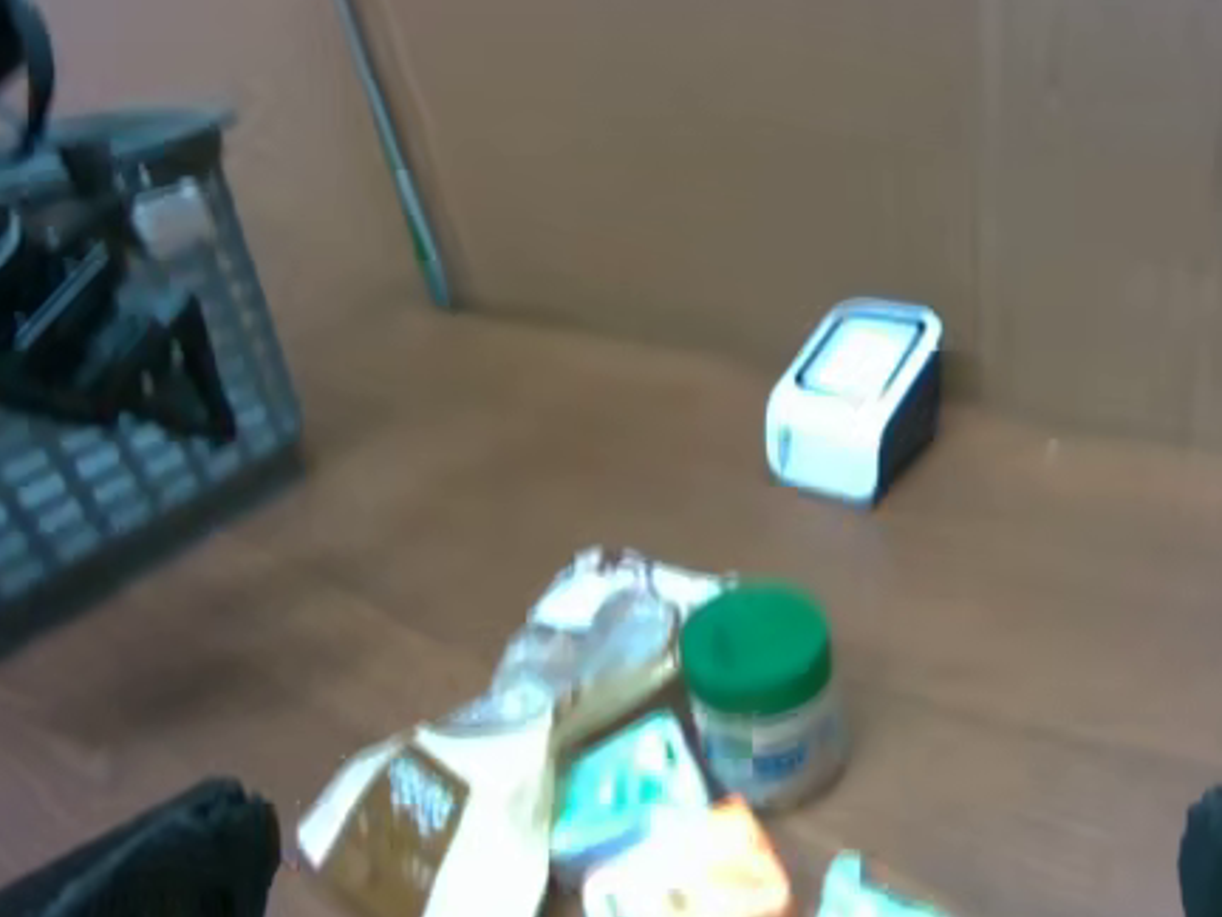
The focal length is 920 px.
Question: If a depth image from this camera shows near things brighter, would the scanner appear darker than the jar?
[a] no [b] yes
Answer: [b] yes

Question: If you ran np.flipud on the photo, which side would the scanner appear on, left or right?
[a] left [b] right
Answer: [b] right

Question: Does dragging the scanner rightward take it away from the middle of the image?
[a] yes [b] no
Answer: [a] yes

